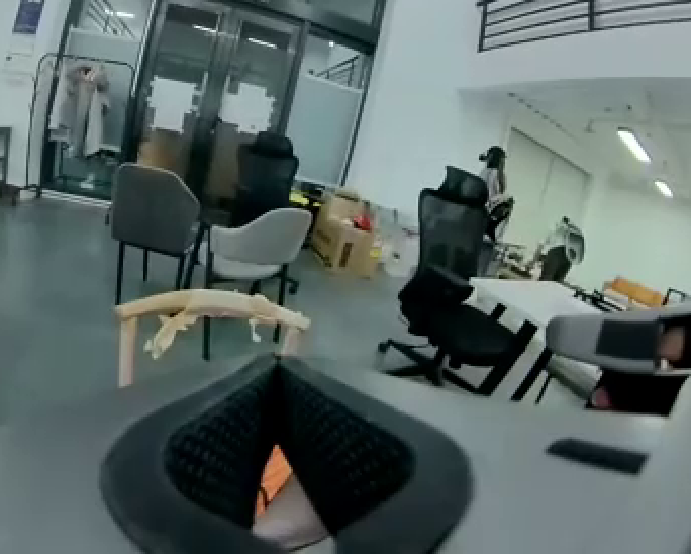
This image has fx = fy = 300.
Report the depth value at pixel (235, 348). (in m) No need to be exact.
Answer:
1.49 meters
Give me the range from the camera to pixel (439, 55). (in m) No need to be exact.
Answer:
3.13 meters
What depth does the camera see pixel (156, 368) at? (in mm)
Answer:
1152 millimeters
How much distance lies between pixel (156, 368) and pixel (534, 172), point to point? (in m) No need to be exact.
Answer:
5.66 meters
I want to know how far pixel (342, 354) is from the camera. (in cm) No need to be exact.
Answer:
177 centimeters
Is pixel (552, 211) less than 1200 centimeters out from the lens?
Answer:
yes
